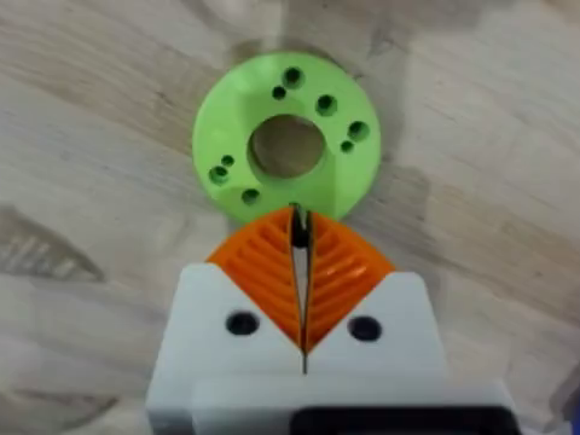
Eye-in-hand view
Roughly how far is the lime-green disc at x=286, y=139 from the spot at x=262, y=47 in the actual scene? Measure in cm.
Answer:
around 4.5 centimeters
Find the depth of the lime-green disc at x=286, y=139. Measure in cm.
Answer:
around 22.2 centimeters
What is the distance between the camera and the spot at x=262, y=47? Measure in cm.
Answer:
around 20.8 centimeters
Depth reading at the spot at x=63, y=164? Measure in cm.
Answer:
around 23.1 centimeters
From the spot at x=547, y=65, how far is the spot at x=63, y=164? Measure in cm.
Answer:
around 25.0 centimeters
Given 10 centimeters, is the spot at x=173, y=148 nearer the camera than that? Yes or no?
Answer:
no
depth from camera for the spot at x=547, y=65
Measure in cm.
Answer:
around 21.6 centimeters
